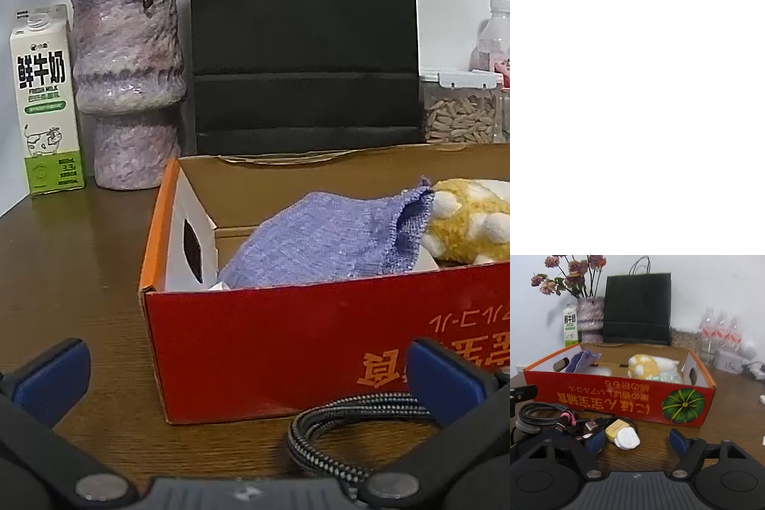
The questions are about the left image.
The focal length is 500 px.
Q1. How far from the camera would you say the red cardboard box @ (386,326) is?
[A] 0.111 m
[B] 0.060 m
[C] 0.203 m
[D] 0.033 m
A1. C

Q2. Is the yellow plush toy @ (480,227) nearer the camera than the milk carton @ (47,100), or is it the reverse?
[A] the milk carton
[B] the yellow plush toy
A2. B

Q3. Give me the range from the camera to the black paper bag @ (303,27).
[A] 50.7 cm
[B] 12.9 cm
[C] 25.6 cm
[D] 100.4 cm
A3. A

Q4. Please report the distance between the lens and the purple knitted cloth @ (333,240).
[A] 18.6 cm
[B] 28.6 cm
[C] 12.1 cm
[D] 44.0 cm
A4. B

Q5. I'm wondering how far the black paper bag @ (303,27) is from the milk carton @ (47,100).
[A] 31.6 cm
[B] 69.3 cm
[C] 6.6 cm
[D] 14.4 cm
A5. A

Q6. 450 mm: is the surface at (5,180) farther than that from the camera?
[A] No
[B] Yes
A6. B

